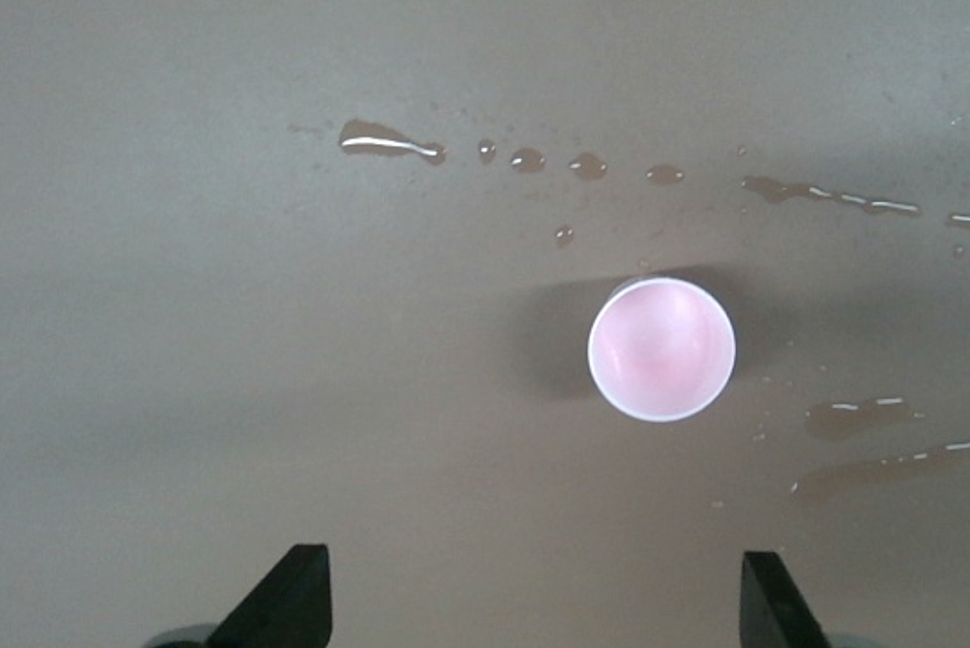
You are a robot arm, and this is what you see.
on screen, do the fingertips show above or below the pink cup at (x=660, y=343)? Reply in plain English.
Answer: In the picture, the fingertips are below the pink cup at (x=660, y=343).
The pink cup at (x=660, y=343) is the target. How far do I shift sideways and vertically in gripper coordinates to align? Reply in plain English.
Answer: In the tool frame, pointing the fingers straight at the pink cup at (x=660, y=343) calls for a shift of 5.9 cm right and 2.8 cm up.
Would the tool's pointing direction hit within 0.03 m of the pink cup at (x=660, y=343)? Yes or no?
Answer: no
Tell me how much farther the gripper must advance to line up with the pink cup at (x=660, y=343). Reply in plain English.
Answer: The fingertips would draw level with the pink cup at (x=660, y=343) after a forward move of 26.7 cm.
